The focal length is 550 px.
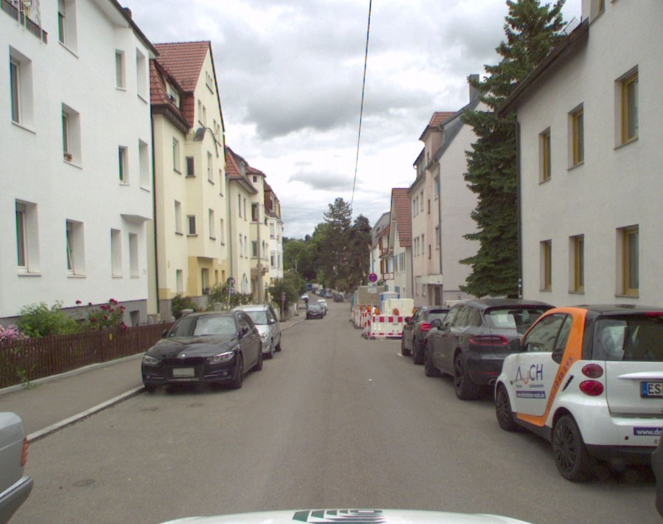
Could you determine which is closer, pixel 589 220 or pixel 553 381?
pixel 553 381

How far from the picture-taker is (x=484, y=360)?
26.9 ft

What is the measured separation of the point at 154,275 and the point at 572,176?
766 inches

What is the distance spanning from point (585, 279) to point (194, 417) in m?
9.25

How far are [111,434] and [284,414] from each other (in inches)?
88.1

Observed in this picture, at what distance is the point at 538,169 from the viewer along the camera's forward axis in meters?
15.4

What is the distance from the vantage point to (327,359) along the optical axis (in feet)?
48.9

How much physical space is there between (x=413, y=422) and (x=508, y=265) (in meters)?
16.7

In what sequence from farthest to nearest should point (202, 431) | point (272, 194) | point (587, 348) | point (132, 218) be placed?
point (272, 194)
point (132, 218)
point (202, 431)
point (587, 348)

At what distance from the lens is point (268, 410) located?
779cm

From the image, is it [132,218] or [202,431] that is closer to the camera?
[202,431]

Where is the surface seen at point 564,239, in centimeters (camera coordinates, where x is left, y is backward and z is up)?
(-575, -1368, 55)

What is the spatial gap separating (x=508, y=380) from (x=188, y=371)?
5593 millimetres

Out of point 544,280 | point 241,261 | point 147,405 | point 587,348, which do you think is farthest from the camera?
point 241,261

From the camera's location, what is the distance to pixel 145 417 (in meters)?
7.68

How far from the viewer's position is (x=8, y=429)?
10.4 ft

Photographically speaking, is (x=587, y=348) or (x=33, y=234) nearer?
(x=587, y=348)

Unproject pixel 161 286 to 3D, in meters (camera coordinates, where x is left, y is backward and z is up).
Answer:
(8.11, -26.23, -1.17)

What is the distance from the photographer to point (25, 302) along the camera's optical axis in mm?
11847

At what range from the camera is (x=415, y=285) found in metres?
41.3

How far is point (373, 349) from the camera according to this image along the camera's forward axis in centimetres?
1848

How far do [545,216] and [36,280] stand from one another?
41.7ft

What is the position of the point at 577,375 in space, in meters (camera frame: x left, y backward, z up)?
(-2.19, -4.83, -1.00)
